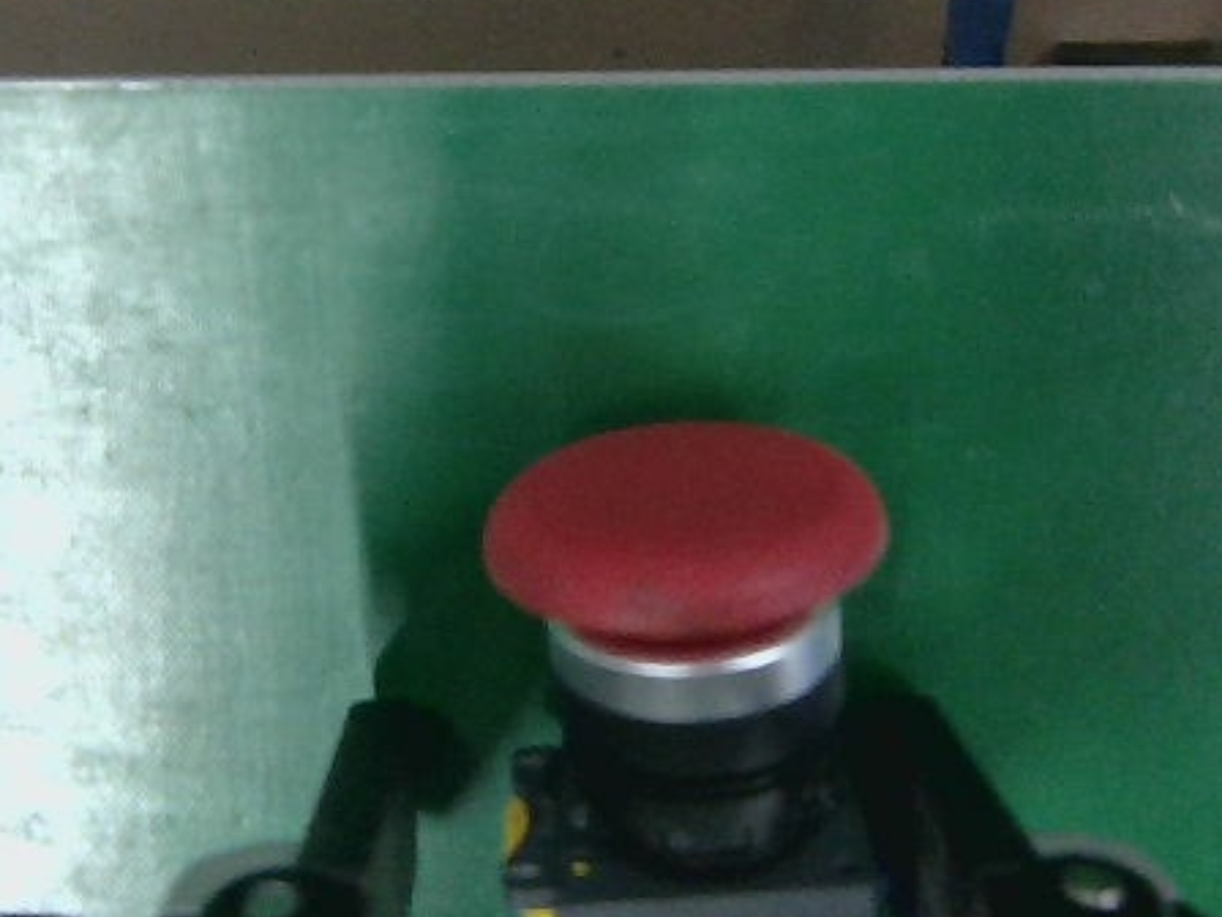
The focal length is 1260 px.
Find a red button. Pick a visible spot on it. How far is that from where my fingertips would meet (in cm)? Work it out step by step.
Where the fingertips would meet: at (641, 774), depth ~ 16.0 cm
Red button: at (683, 539), depth ~ 12.0 cm
Ahead = object depth - fingertip depth = 12.0 - 16.0 = -4.0 cm
Right of the fingertips ~ 0.1 cm
Down from the fingertips ~ -3.7 cm
Distance = sqrt(ahead**2 + right**2 + down**2) = sqrt((-4.0)**2 + 0.1**2 + (-3.7)**2) = 5.4 cm
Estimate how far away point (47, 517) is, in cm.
14.9
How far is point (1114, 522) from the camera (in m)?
0.146
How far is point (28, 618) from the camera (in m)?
0.152
